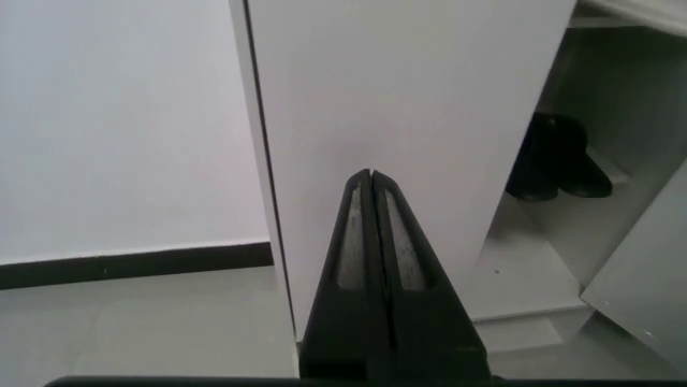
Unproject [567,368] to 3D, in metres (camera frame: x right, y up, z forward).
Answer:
(0.391, -0.297, 0.608)

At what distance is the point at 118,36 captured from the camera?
455 millimetres

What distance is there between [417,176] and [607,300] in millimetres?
400

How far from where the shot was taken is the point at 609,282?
19.60 inches

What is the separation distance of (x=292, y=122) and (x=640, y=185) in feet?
1.507

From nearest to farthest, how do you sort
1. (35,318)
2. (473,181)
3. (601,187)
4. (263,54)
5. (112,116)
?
(263,54)
(473,181)
(601,187)
(112,116)
(35,318)

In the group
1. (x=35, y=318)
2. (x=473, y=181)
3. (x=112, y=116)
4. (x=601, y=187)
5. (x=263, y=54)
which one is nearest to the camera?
(x=263, y=54)

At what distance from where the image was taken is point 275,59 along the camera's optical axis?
245 millimetres

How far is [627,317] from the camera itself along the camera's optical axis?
1.624 feet

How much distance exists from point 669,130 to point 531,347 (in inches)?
16.23

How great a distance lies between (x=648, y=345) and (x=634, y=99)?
33.6 centimetres

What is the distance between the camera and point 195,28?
0.461m

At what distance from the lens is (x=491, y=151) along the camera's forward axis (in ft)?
1.078

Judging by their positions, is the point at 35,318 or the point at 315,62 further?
the point at 35,318

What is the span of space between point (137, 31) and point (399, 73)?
384mm

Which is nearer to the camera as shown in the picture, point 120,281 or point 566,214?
point 566,214

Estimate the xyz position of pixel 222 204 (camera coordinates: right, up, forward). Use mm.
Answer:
(-220, -13, 643)

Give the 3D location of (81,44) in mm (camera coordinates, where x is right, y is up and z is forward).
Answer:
(-344, 201, 457)

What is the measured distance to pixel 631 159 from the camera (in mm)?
461

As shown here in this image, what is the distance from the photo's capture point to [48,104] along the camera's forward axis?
1.633ft

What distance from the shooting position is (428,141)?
0.310m

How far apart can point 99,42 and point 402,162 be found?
43.4 centimetres

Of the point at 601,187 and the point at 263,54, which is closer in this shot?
the point at 263,54
